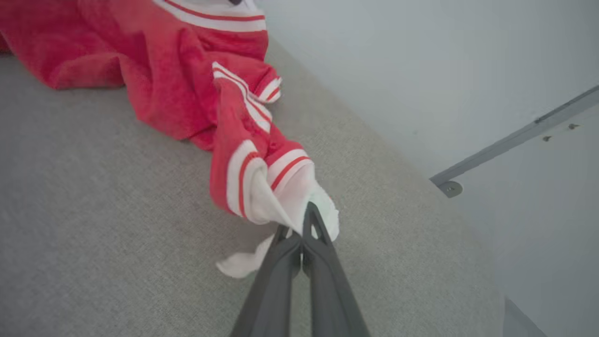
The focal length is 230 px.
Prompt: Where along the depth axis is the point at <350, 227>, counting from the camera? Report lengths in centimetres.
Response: That's 23.4 centimetres.

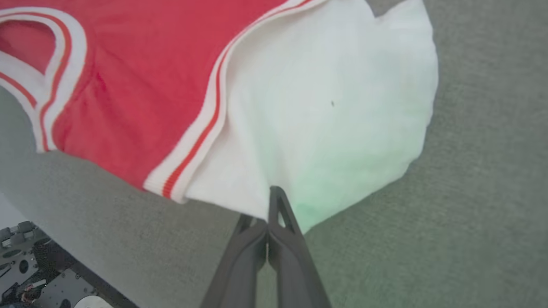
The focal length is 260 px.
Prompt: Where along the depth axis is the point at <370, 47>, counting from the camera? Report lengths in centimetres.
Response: That's 12.9 centimetres.

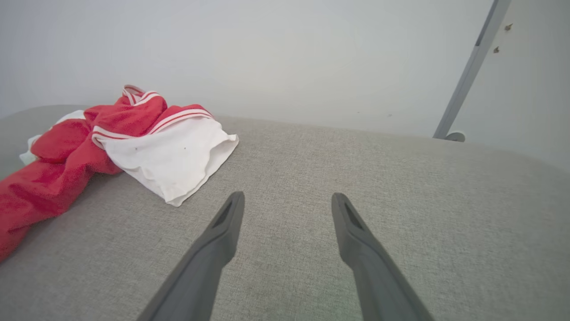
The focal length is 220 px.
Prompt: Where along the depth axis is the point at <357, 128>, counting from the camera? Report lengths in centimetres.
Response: That's 49.0 centimetres.

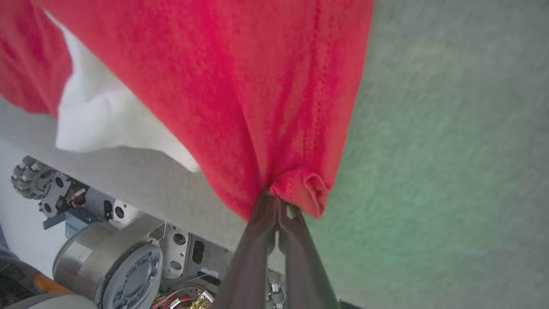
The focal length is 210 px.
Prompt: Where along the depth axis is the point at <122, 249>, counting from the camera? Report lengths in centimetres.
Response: That's 32.8 centimetres.

